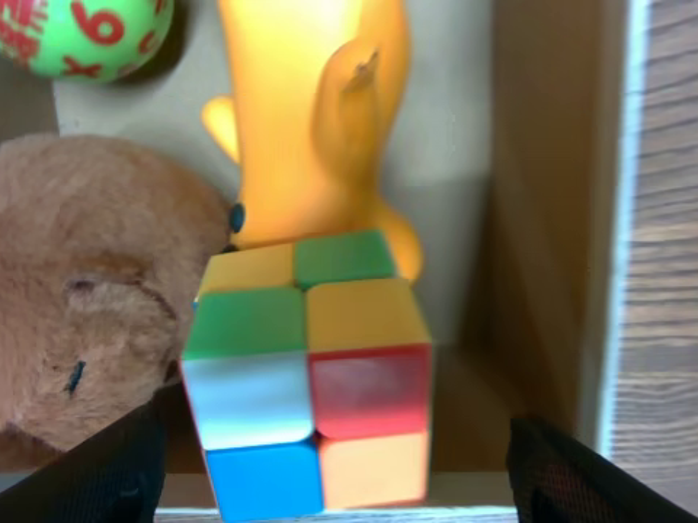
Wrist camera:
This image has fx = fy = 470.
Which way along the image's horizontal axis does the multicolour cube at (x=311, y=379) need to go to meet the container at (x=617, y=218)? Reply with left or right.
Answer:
right
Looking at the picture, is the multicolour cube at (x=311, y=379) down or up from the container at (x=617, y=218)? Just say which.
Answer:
down
